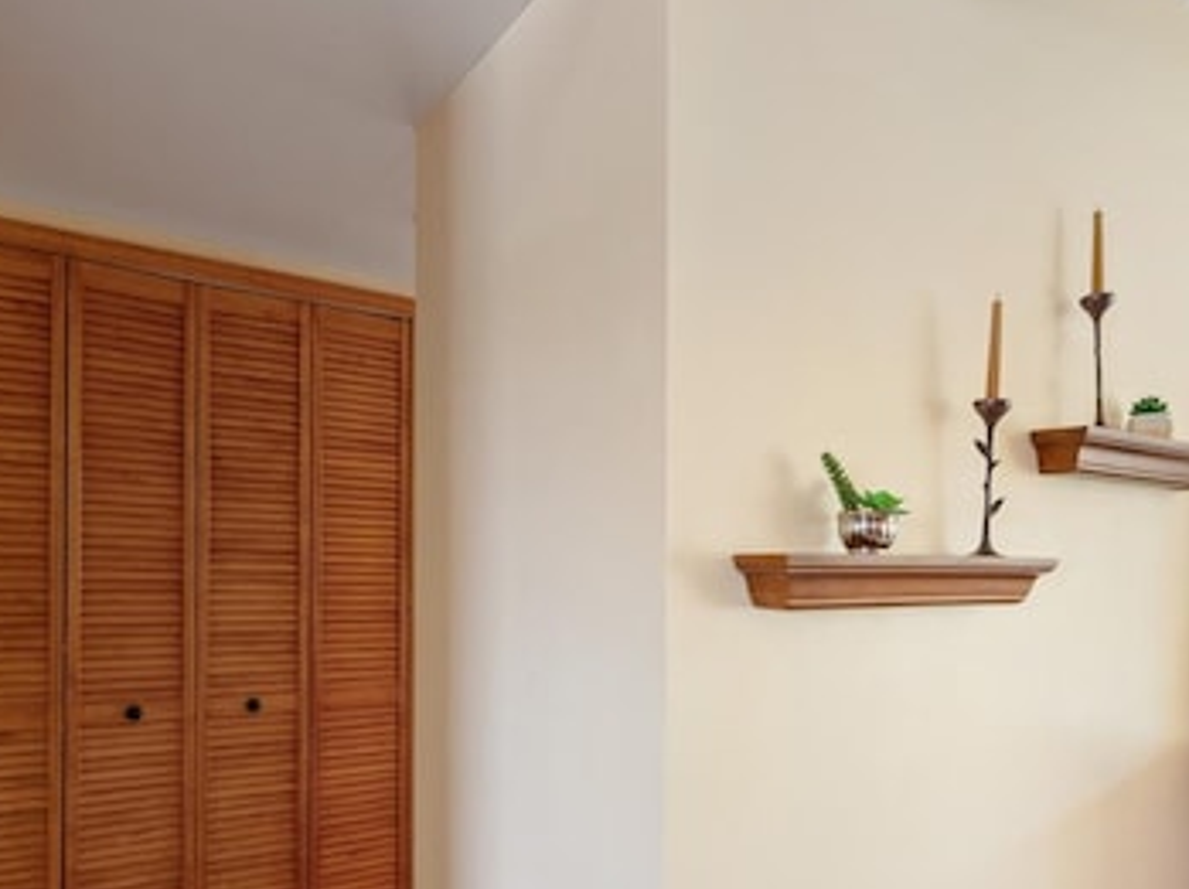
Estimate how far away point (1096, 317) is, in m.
1.730
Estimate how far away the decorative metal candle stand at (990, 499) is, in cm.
153.5
